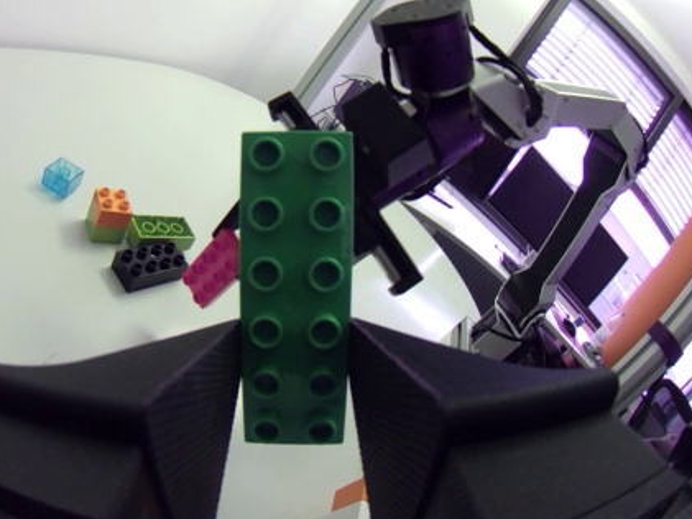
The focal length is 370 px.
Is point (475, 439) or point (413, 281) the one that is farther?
point (413, 281)

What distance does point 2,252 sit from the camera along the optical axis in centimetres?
19.4

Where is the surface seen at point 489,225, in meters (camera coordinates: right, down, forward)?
(0.846, -0.182, 2.084)

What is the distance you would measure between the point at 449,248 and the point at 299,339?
1.353m

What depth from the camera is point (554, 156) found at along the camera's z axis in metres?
2.193

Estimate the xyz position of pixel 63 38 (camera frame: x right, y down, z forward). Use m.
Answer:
(-0.524, -0.416, 0.461)

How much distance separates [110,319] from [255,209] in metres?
0.212

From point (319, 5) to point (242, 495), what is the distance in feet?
4.513

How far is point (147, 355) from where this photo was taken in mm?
64

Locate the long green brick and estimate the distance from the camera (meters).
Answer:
[298,238], 0.103 meters

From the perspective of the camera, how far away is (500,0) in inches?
70.47

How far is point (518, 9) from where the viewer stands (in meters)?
1.791

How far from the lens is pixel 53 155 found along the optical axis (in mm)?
300

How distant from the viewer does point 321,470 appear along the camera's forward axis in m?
0.268

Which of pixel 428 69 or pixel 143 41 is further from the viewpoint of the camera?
pixel 143 41

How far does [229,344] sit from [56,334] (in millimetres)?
197

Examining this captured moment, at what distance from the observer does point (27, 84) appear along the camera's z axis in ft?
1.099

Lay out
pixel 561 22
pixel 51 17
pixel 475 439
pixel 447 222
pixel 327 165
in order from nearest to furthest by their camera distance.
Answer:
pixel 475 439, pixel 327 165, pixel 51 17, pixel 447 222, pixel 561 22
